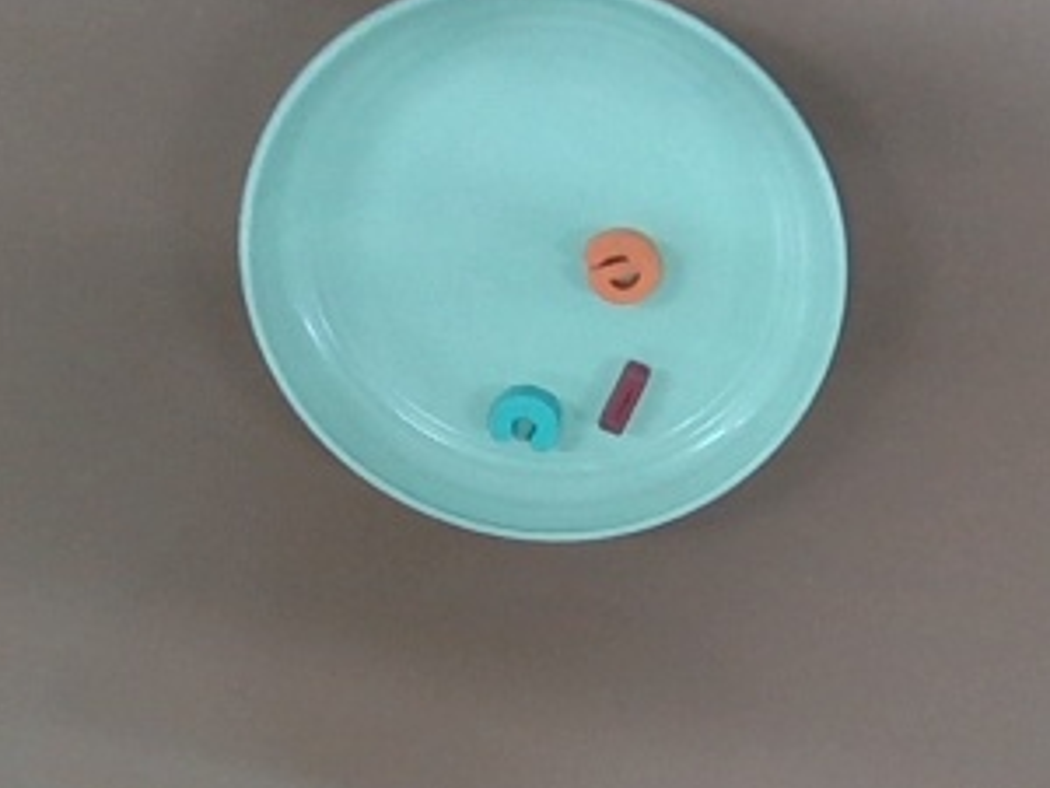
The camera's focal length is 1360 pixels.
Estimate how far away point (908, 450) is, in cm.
49.3
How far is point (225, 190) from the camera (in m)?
0.46
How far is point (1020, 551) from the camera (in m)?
0.51
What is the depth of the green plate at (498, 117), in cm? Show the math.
Real size ~ 19.6 cm
Opposite edges: (243, 257), (845, 257)
Size in the image = 845 - 243 = 602 px
Distance = focal length * real size / size in the image = 1360 * 19.6 / 602 = 44.3 cm
